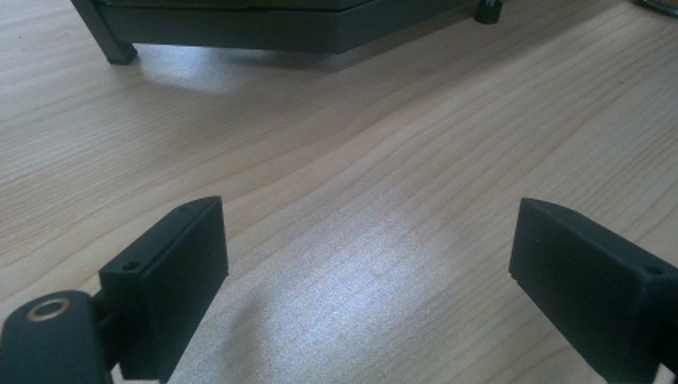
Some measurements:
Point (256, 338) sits 110 millimetres from the camera.
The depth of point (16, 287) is 121 millimetres.
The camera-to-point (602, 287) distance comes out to 66 millimetres.
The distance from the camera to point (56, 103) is 185 millimetres.
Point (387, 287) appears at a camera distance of 121 millimetres.
